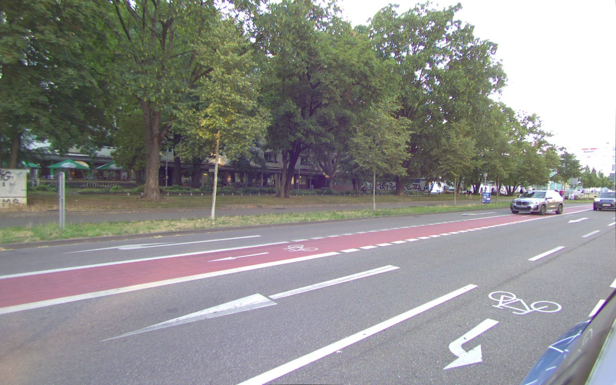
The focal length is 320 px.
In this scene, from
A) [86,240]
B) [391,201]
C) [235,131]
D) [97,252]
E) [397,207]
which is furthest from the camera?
[391,201]

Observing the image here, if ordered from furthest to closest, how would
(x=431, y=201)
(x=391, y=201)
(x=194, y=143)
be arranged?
(x=431, y=201), (x=391, y=201), (x=194, y=143)

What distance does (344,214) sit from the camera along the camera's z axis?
15.4m

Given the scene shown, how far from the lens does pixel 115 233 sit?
9.23 meters

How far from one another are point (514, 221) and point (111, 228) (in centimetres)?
1673

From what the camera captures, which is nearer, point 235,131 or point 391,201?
point 235,131

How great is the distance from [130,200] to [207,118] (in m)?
8.08

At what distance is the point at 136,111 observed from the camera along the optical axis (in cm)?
2285

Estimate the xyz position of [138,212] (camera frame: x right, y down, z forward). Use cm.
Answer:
(-755, 103, 1452)

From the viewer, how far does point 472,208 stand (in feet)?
78.7

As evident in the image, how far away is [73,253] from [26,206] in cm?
847

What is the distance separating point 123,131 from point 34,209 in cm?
781

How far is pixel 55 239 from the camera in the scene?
8.24 meters

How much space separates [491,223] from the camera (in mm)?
14217

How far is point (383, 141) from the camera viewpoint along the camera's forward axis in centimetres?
1918

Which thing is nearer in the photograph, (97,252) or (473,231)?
(97,252)

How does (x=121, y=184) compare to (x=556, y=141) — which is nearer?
(x=121, y=184)

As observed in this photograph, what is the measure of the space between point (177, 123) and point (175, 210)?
4.40m

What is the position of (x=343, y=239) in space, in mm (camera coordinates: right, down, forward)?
(1137, 1408, 9261)

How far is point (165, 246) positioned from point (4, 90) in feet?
25.4

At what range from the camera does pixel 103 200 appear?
52.8 feet

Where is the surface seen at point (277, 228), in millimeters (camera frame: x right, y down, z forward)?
(-960, 1399, 11580)

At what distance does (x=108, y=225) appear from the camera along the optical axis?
1057cm
